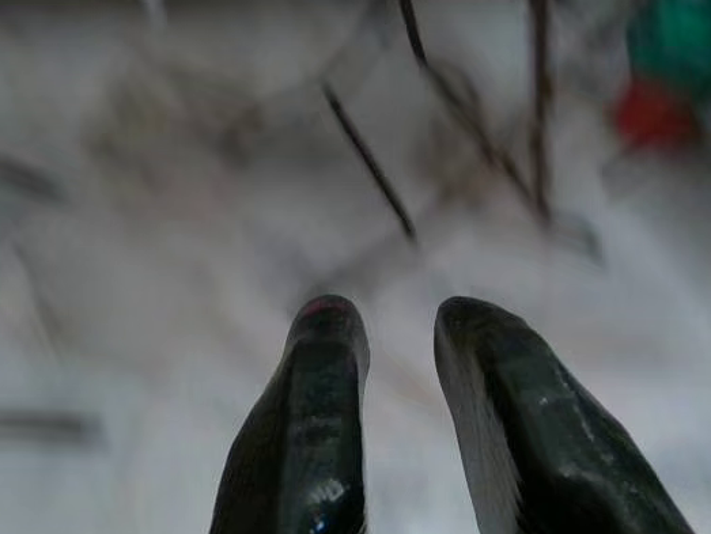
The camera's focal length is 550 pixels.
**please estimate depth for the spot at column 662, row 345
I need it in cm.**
94.0 centimetres

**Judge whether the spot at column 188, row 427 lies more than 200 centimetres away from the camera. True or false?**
false

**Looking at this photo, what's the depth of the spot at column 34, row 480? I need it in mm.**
734 millimetres

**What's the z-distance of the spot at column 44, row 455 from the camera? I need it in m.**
0.742 metres

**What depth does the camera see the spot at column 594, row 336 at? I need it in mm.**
924 millimetres

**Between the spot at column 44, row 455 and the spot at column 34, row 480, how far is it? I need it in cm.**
3.5 centimetres

